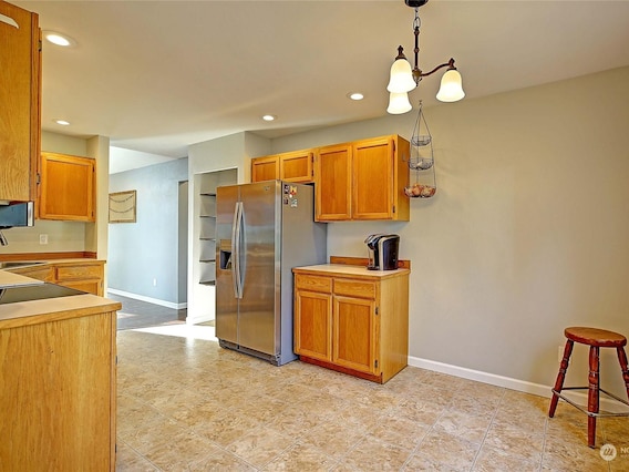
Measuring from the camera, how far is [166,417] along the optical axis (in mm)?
2544

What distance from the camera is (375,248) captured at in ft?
11.0

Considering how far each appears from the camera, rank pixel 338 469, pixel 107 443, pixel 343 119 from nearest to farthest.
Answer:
pixel 107 443, pixel 338 469, pixel 343 119

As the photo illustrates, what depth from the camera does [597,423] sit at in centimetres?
242

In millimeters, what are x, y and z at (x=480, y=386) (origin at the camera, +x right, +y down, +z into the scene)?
(1391, 1258, 3011)

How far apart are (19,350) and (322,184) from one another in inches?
110

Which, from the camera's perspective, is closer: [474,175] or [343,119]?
[474,175]

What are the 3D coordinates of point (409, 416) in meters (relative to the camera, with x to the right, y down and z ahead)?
(0.66, 1.26, 2.53)

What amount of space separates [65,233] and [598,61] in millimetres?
5619

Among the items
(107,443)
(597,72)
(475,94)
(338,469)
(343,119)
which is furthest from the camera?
(343,119)

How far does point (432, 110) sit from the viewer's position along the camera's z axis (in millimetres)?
3377

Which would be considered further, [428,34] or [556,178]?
[556,178]

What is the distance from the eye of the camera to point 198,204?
507 centimetres

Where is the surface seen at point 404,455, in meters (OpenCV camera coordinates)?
(0.52, 1.26, 2.08)

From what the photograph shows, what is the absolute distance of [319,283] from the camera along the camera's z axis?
3.44 meters

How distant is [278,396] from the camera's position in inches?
113

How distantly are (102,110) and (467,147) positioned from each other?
136 inches

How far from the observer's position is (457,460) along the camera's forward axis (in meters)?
2.03

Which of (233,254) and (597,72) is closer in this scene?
(597,72)

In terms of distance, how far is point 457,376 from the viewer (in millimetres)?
3206

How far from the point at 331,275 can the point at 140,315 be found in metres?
3.82

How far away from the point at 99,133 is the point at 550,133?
4761mm

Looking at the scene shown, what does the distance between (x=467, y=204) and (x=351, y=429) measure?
6.77 feet
